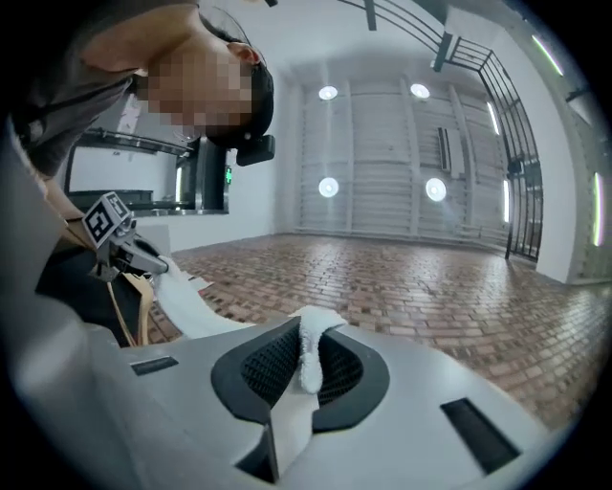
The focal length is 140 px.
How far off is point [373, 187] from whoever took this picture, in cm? 390.4 centimetres
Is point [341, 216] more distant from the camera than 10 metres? no
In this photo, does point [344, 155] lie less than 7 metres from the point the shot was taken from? yes
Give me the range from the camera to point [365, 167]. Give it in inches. 153.1 inches
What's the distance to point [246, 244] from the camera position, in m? 2.326 metres
